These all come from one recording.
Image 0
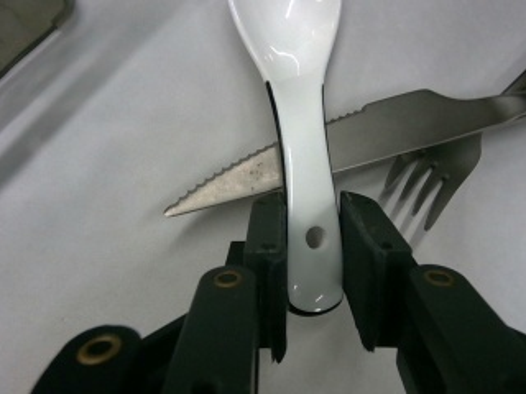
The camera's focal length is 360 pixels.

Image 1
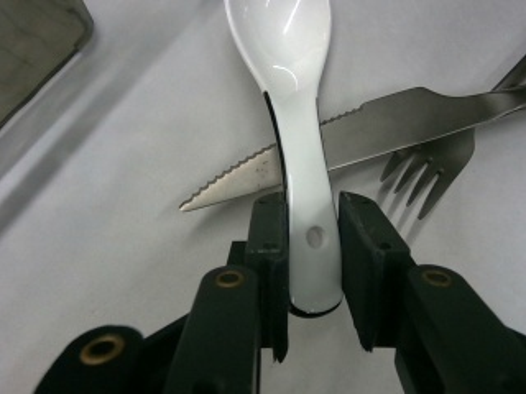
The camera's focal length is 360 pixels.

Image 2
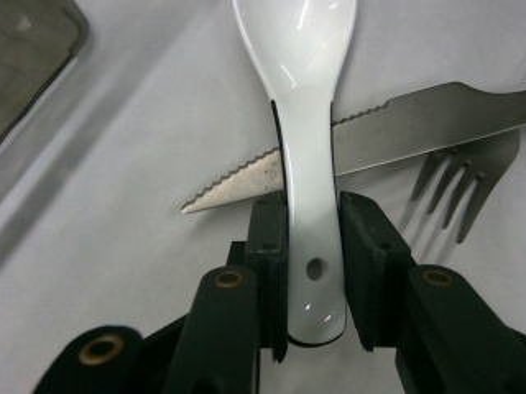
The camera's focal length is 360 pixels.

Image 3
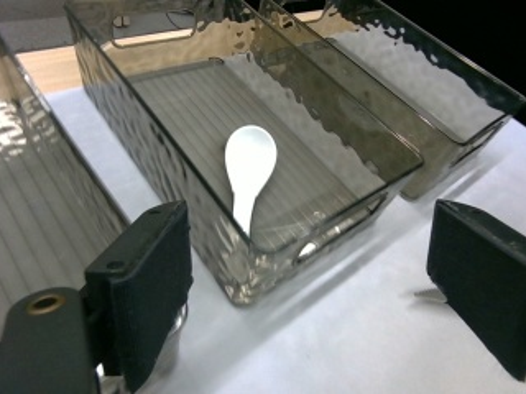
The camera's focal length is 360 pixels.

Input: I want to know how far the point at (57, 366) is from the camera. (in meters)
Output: 0.051 m
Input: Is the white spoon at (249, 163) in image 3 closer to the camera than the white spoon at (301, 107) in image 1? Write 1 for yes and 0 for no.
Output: 0
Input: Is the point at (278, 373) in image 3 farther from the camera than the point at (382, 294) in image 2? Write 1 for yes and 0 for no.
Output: 1
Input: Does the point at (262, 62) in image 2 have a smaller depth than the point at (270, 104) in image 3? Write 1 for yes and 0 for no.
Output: 1
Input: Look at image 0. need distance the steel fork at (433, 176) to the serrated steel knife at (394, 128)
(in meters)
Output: 0.026 m
